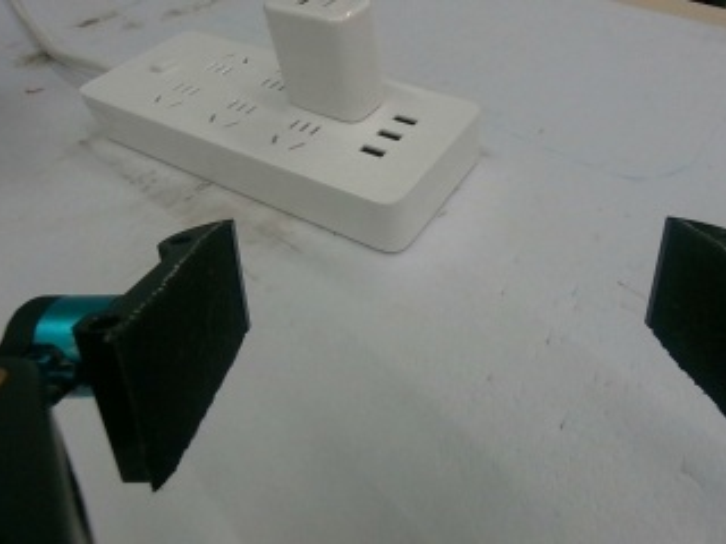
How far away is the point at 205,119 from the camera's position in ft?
0.84

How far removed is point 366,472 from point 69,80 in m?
0.36

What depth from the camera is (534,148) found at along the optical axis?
0.26 meters

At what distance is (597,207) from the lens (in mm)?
226

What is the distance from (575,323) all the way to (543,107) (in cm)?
15.7

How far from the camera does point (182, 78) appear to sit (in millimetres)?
288

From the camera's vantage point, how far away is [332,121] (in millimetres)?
244

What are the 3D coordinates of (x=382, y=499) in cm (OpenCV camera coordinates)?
(0.6, 7.1, 15.3)

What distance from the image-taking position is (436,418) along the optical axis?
0.551ft

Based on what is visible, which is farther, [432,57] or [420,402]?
[432,57]

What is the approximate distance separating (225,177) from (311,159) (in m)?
0.06

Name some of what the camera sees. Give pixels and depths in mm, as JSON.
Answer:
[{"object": "charger block", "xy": [325, 53], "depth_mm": 218}]

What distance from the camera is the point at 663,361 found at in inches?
6.70

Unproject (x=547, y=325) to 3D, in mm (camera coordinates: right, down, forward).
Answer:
(72, 21, 186)

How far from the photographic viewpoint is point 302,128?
0.24 meters

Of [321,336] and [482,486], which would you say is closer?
[482,486]

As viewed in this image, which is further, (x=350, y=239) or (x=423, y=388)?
(x=350, y=239)

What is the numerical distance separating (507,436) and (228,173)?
0.593ft
